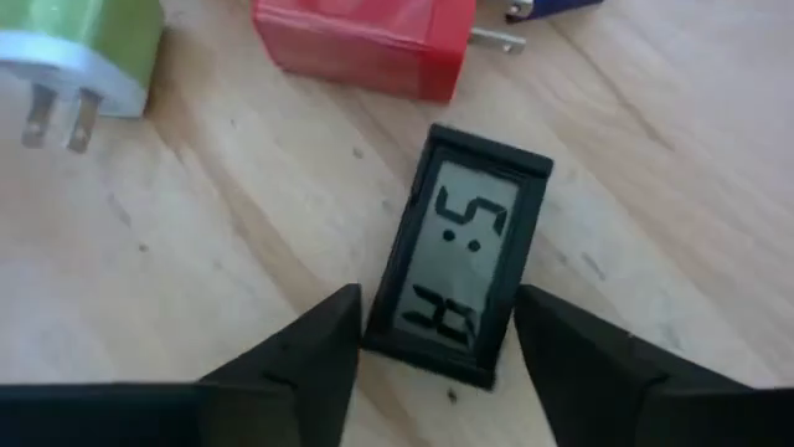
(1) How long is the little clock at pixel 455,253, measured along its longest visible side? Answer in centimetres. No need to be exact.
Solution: 6
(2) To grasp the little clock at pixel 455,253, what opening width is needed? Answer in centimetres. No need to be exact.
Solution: 3
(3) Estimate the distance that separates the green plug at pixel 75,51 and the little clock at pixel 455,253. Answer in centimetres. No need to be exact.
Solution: 11
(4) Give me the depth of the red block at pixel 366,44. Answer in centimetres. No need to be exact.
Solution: 10
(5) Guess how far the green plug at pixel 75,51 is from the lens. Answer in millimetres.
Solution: 97
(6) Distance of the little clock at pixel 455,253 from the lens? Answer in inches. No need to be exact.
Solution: 4
